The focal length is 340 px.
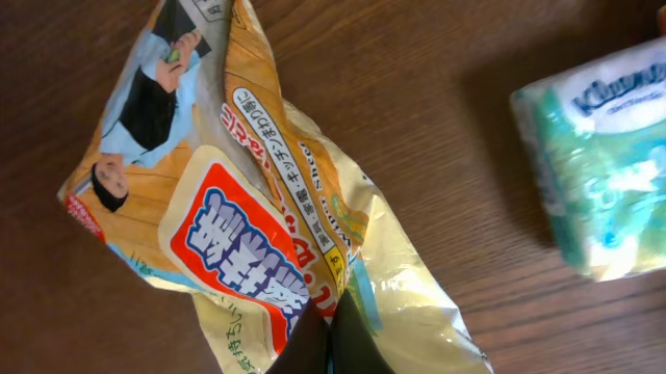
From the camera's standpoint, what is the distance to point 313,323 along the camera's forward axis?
0.242 feet

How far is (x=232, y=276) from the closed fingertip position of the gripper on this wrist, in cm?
4.0

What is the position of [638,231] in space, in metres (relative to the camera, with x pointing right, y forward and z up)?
(0.104, 0.114, -0.015)

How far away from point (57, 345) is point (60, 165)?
0.112 m

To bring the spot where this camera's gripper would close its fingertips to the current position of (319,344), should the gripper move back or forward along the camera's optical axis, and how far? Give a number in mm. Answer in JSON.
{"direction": "back", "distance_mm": 28}

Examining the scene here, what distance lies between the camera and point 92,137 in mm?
169

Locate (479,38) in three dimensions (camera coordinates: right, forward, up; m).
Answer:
(0.058, 0.134, 0.060)

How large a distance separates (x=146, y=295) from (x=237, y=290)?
3.91 inches

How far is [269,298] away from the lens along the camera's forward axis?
117 mm

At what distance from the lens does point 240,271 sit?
11.5cm

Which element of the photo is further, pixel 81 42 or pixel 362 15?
pixel 81 42

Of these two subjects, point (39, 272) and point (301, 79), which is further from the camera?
point (39, 272)

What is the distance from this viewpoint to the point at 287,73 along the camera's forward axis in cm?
14.8

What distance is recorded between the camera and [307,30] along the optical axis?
143 millimetres

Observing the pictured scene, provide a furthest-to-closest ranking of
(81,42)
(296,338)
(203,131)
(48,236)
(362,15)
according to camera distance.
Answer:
(48,236), (81,42), (362,15), (203,131), (296,338)

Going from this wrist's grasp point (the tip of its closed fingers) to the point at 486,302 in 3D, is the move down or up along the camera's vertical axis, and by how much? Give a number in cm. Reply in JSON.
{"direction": "down", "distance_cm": 2.0}

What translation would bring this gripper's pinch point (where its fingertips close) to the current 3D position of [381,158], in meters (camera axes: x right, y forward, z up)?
(0.022, 0.054, 0.047)

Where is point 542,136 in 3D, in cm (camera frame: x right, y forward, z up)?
(7.3, 11.8, 1.8)

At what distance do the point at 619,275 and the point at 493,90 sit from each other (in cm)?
8.3

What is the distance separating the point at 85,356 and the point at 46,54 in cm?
17.0

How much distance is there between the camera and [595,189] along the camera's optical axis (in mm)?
113

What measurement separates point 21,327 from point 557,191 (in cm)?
29.3

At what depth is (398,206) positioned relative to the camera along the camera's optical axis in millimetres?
153

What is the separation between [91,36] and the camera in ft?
0.521

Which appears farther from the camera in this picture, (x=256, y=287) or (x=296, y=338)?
(x=256, y=287)

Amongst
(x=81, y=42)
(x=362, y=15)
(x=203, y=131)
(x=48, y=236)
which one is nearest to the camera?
(x=203, y=131)
